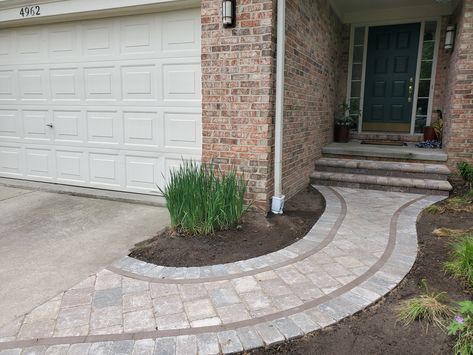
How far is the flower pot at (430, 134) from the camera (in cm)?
673.0
